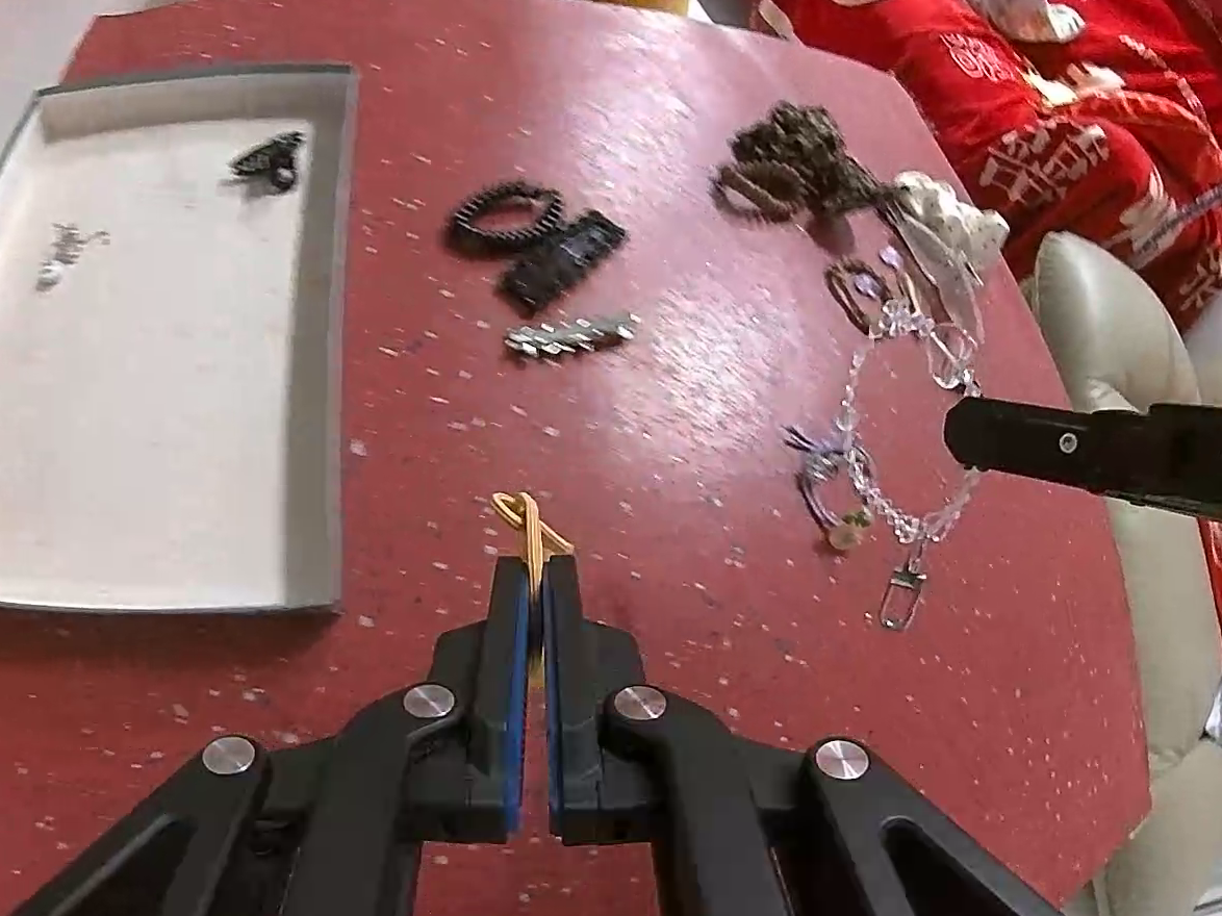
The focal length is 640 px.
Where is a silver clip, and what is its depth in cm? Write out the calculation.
Pixel: (567, 336)
Endpoints: (506, 347), (635, 331)
Apparent size = sqrt((635 - 506)**2 + (347 - 331)**2) = 130 px
Actual size ~ 6.5 cm
Depth = focal length * actual size / apparent size = 640 * 6.5 / 130 = 32.0 cm
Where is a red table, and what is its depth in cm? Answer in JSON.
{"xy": [635, 113], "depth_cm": 40.1}
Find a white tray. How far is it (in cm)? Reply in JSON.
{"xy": [113, 364], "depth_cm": 25.0}
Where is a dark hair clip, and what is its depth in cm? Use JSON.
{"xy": [269, 161], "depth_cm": 29.9}
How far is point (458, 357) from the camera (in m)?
0.295
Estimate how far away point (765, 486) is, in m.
0.302
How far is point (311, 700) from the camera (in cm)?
22.0
